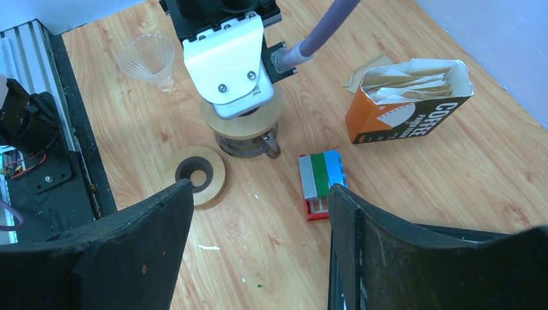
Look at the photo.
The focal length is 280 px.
Distance from the claw tips to the round wooden collar @ (x=244, y=127) is estimated at 236 mm.
